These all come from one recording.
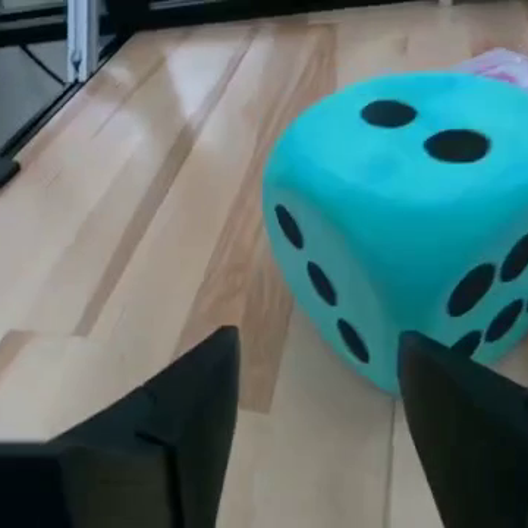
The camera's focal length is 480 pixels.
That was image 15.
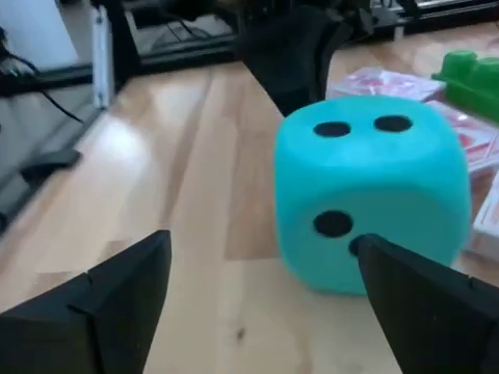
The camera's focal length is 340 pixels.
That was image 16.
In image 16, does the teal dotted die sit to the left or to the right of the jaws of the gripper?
right
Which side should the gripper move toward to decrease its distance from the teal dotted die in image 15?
right
